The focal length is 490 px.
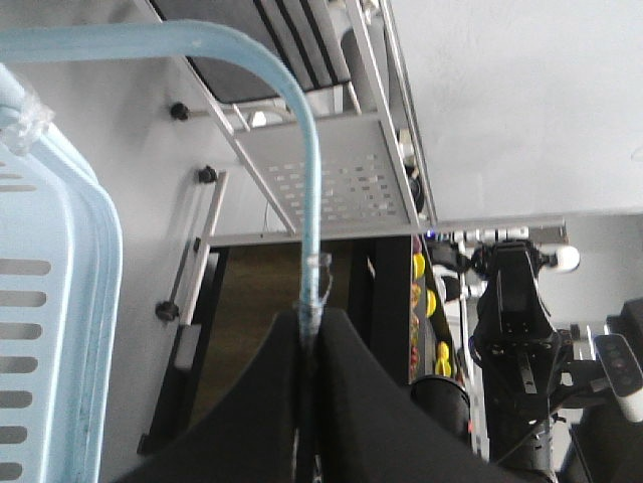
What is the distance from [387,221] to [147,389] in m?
0.793

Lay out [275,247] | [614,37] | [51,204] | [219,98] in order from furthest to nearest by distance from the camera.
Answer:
[275,247] → [219,98] → [614,37] → [51,204]

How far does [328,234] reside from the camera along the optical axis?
1404mm

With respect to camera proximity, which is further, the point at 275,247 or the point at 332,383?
the point at 275,247

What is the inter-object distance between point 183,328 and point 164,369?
147mm

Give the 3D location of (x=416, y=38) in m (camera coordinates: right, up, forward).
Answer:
(0.188, 0.317, 0.882)

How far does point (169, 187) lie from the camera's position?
1500mm

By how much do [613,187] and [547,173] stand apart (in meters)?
0.148

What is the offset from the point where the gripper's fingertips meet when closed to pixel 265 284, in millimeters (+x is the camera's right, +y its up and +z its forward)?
(-135, -171, 1408)

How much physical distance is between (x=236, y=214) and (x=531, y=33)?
50.03 inches

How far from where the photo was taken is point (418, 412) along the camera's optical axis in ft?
0.252

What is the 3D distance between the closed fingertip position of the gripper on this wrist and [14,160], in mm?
179

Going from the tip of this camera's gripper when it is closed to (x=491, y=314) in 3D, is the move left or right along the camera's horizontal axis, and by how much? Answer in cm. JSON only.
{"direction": "right", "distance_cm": 13.4}

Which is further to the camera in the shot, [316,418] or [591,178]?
[591,178]

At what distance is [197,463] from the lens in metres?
0.061

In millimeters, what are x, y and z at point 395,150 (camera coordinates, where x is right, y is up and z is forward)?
(190, 152, 1106)

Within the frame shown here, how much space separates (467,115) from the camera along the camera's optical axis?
1.007m

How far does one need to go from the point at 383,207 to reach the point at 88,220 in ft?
3.500

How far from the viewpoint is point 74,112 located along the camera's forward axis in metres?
1.162

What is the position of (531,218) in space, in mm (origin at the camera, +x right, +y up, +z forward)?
(539, 0, 1214)

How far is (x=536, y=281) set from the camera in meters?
0.348

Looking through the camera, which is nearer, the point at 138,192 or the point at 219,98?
the point at 219,98

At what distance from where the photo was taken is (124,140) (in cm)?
132.4

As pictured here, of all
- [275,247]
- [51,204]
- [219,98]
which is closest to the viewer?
[51,204]

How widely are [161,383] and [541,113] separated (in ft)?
3.915

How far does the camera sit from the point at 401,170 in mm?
1154

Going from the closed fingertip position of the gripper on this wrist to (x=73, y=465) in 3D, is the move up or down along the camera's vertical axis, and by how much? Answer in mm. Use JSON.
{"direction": "down", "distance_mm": 96}
